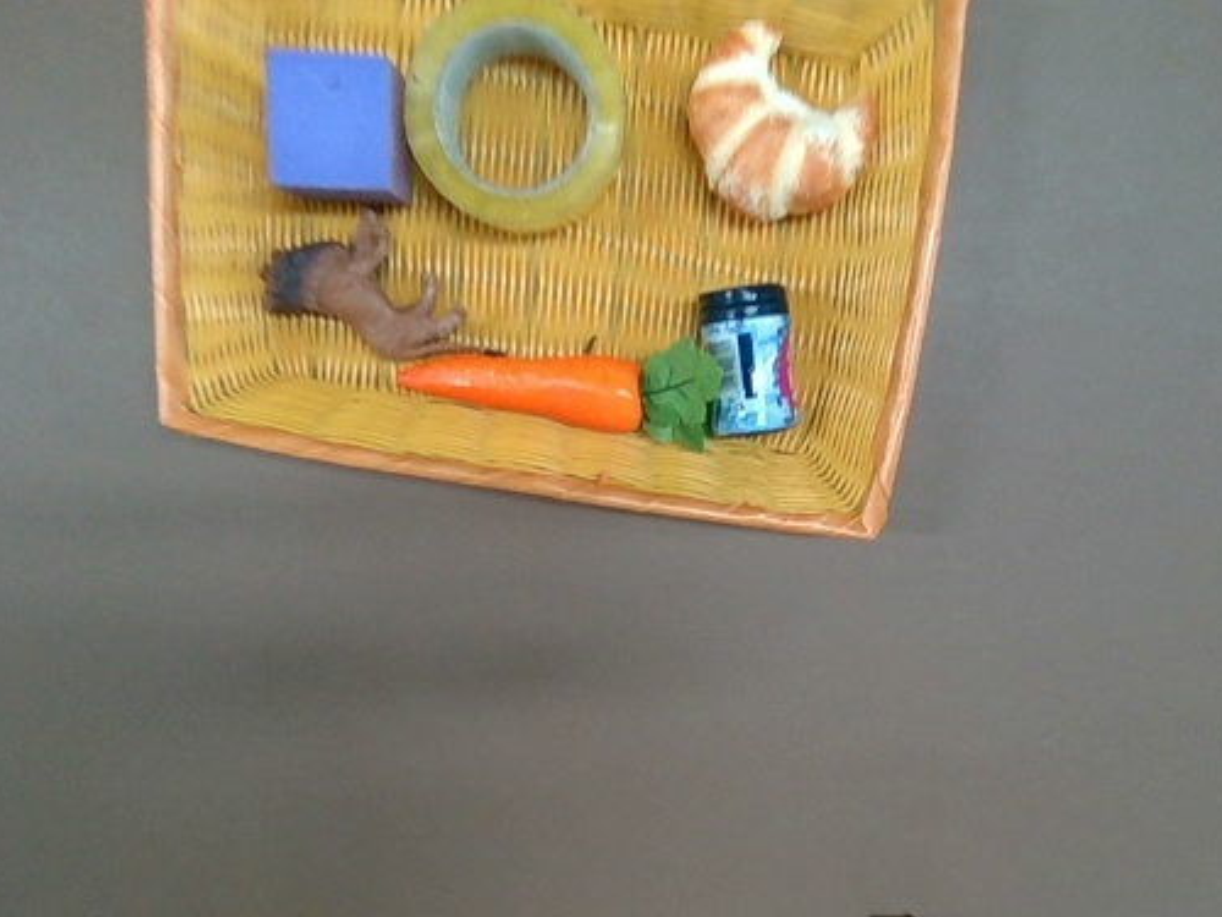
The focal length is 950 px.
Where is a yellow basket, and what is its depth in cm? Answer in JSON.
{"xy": [294, 387], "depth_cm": 54.0}
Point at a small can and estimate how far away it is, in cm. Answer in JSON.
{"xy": [744, 321], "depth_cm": 50.5}
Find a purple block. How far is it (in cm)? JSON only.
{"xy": [333, 106], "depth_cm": 46.7}
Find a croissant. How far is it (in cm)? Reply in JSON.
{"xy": [783, 155], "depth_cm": 48.2}
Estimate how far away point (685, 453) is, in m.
0.544
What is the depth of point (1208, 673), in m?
0.601
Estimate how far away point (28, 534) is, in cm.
57.4
